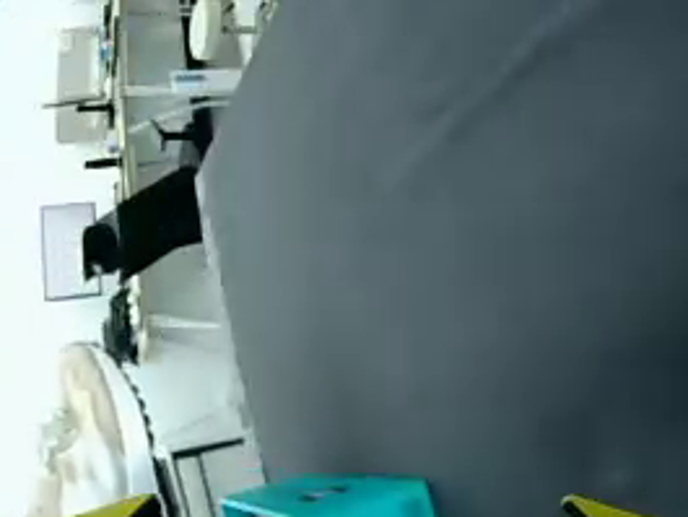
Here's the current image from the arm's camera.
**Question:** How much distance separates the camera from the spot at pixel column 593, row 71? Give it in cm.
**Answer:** 31 centimeters.

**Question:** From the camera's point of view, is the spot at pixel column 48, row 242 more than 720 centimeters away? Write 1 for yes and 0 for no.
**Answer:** 0

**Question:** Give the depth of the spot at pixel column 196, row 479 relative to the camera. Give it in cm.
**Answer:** 301 centimeters.

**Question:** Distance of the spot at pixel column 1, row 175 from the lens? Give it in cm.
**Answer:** 311 centimeters.

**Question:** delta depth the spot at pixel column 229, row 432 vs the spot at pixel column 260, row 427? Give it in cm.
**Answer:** 222 centimeters.

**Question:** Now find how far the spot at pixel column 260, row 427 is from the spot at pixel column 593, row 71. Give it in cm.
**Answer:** 85 centimeters.

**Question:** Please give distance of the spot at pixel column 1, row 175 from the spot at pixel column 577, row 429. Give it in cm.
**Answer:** 375 centimeters.

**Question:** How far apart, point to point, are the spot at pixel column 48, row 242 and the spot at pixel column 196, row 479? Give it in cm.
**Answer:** 169 centimeters.

